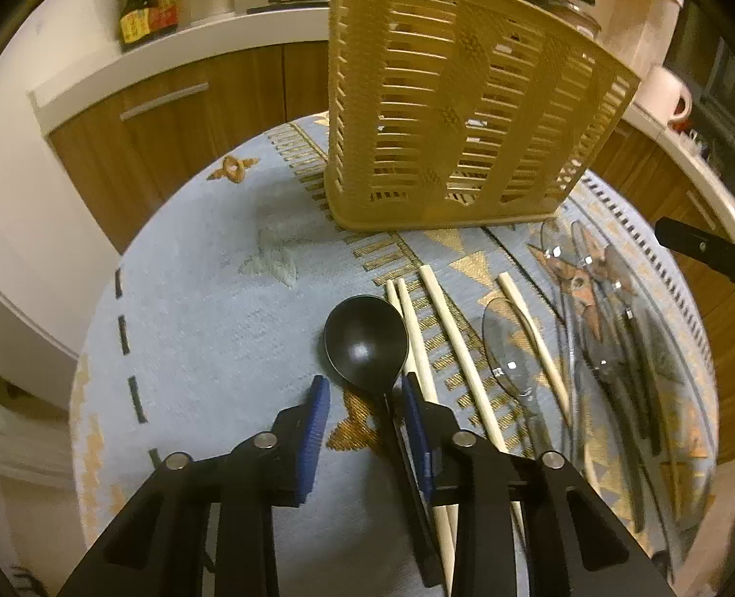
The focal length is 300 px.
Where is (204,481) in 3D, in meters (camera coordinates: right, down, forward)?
(-0.043, 0.047, 0.059)

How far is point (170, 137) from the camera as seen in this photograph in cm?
32.7

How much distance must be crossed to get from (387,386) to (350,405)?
0.019m

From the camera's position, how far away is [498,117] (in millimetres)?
116

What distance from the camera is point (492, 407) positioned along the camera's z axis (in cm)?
13.0

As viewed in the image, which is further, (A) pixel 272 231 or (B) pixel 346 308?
(A) pixel 272 231

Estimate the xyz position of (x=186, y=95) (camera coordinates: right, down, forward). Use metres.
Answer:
(-0.247, -0.283, 0.282)

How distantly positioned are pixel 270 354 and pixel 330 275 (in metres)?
0.053

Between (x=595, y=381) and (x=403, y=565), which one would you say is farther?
(x=595, y=381)

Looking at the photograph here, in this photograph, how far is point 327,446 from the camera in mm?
117

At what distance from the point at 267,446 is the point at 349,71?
13.4 cm

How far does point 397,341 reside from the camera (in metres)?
0.129

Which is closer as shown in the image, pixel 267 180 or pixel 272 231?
pixel 272 231

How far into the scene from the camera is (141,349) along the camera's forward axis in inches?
4.99

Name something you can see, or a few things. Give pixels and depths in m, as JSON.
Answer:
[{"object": "table", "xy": [197, 299], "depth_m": 0.145}, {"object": "basket", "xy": [463, 111], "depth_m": 0.112}, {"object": "black spoon", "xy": [367, 340], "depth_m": 0.127}]

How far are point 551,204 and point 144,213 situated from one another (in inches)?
23.51

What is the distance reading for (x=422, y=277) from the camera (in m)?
0.162

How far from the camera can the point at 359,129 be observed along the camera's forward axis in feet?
0.389
